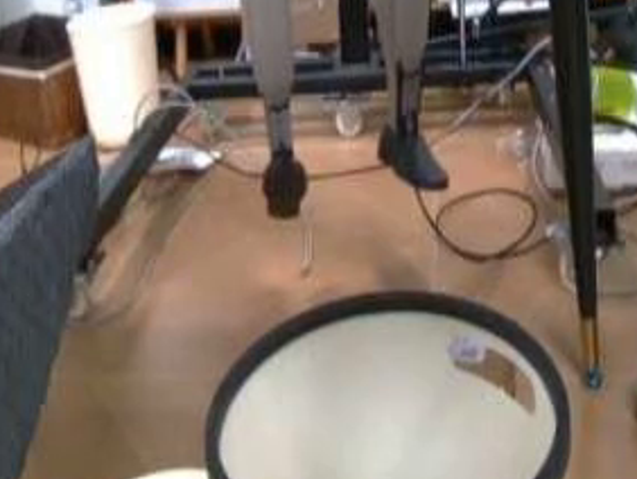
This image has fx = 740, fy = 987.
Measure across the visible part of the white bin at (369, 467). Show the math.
Real span: about 21.2 cm
Edges: (206, 467), (568, 467)
Apparent span = 568 - 206 = 362 px
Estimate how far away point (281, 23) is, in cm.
123.0
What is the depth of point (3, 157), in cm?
220.6
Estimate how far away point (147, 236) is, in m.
1.73
